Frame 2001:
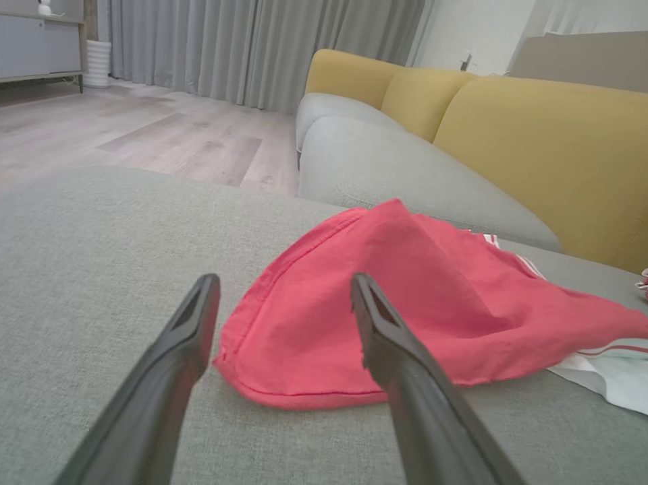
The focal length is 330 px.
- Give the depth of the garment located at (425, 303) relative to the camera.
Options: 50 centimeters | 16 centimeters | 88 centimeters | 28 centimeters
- 28 centimeters
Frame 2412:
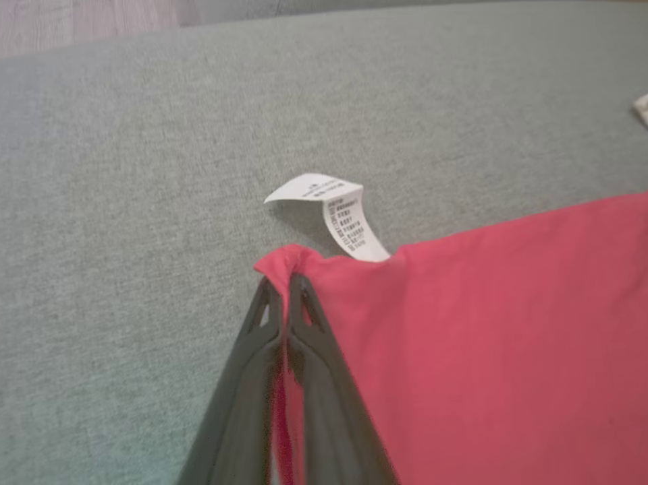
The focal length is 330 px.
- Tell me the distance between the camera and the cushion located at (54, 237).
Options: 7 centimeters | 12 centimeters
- 12 centimeters
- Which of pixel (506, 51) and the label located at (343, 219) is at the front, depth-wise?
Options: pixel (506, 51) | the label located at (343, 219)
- the label located at (343, 219)
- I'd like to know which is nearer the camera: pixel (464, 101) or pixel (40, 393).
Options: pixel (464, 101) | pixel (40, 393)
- pixel (40, 393)
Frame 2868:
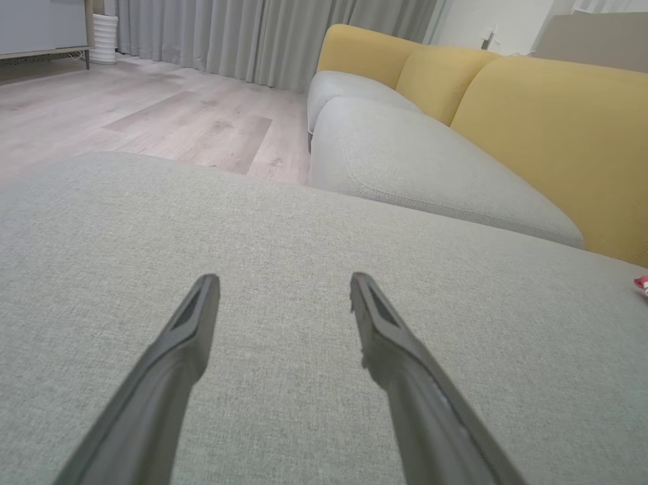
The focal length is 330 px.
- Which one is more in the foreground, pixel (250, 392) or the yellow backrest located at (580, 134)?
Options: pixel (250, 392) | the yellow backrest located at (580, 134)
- pixel (250, 392)
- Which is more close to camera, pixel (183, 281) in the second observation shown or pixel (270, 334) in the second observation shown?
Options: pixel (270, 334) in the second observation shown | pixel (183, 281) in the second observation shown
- pixel (270, 334) in the second observation shown
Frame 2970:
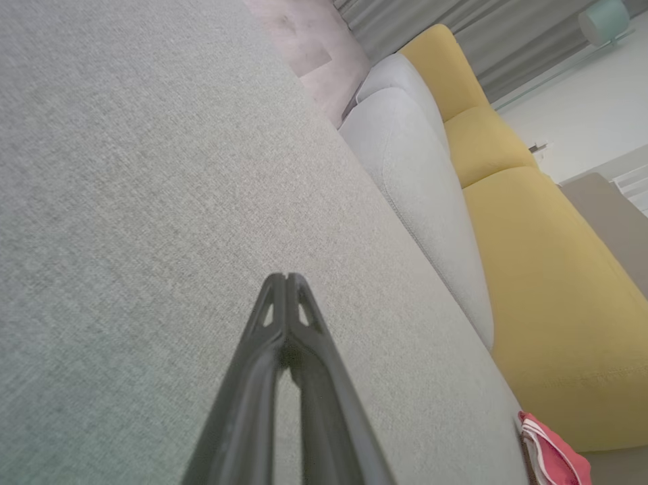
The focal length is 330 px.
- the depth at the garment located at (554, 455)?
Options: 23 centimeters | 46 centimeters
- 46 centimeters
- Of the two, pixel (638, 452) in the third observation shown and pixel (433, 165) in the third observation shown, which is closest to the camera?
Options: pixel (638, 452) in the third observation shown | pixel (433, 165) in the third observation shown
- pixel (638, 452) in the third observation shown
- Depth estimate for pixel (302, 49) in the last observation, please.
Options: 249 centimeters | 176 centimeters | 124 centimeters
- 176 centimeters
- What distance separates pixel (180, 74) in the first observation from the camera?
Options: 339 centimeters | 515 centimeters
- 339 centimeters
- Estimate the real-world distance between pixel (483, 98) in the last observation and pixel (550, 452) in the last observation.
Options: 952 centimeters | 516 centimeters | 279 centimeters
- 279 centimeters
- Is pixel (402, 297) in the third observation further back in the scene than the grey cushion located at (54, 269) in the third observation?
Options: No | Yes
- Yes
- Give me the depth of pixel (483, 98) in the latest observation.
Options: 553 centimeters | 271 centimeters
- 271 centimeters
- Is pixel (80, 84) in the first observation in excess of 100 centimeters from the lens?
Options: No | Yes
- Yes
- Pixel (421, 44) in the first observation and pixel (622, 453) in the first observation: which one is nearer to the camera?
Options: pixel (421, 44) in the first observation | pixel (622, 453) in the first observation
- pixel (622, 453) in the first observation
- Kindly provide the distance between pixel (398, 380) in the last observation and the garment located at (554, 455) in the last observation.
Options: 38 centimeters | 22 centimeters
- 38 centimeters
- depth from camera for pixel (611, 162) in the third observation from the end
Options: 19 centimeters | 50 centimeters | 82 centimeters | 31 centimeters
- 19 centimeters
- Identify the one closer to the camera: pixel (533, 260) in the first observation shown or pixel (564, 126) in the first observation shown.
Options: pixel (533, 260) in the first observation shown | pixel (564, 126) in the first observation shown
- pixel (533, 260) in the first observation shown
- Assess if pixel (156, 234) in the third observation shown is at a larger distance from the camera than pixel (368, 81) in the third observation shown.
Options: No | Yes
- No
